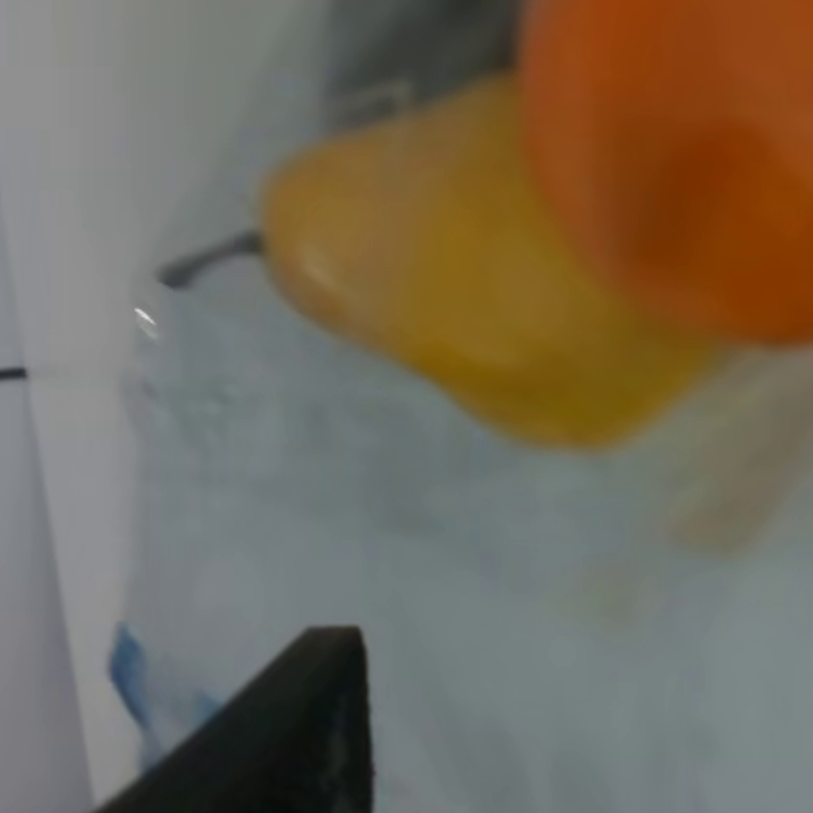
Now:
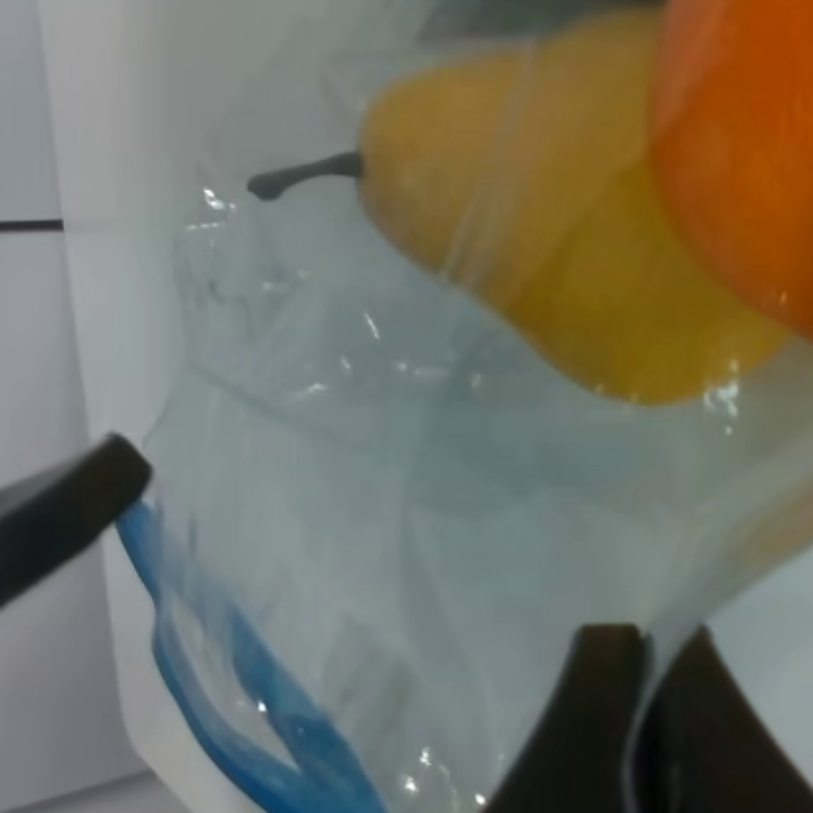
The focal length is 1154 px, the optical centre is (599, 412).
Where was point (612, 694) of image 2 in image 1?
on the gripper
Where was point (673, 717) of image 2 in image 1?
on the gripper
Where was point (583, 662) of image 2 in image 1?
on the gripper
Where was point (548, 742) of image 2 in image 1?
on the gripper
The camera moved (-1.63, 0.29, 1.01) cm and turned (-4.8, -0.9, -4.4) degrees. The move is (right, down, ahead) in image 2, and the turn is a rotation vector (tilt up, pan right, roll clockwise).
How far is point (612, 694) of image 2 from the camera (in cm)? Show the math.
In image 1: it moves with the camera, so can't triangulate
Estimated depth ≈ 9.9 cm
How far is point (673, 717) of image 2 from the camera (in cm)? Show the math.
In image 1: it moves with the camera, so can't triangulate
Estimated depth ≈ 9.6 cm
